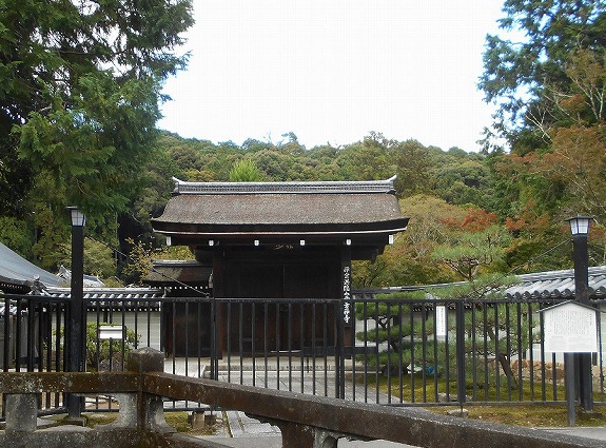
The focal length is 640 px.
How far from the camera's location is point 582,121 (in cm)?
2236

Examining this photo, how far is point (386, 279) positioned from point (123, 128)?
19786 millimetres

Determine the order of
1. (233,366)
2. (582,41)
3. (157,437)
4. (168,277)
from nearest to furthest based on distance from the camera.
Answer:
1. (157,437)
2. (233,366)
3. (168,277)
4. (582,41)

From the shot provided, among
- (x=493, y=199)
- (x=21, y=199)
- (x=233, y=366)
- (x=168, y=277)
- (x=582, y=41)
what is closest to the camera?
(x=21, y=199)

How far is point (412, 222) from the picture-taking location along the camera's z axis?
24.1 metres

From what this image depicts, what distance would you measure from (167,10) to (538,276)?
11.0 m

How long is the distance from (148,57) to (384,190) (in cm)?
1027

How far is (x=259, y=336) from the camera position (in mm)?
16845

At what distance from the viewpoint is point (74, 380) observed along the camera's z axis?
480 centimetres

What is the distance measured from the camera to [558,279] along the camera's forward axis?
1430 centimetres

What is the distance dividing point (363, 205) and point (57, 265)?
25212 mm

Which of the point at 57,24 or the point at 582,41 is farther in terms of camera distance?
the point at 582,41

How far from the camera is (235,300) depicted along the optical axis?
7291 millimetres

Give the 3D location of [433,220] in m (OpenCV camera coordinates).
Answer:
(4.88, -0.11, 23.74)

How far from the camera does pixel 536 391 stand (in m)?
9.90

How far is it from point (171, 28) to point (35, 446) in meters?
5.84

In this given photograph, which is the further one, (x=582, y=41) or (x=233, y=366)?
(x=582, y=41)

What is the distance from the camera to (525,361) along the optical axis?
13.0m

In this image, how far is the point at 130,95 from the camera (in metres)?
6.81

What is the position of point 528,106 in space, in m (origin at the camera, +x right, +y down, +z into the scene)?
(9.30, -4.81, 26.41)

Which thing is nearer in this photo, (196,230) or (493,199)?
(196,230)

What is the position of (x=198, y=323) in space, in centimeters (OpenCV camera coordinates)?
(-115, 109, 697)

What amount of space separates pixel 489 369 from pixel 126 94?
786cm
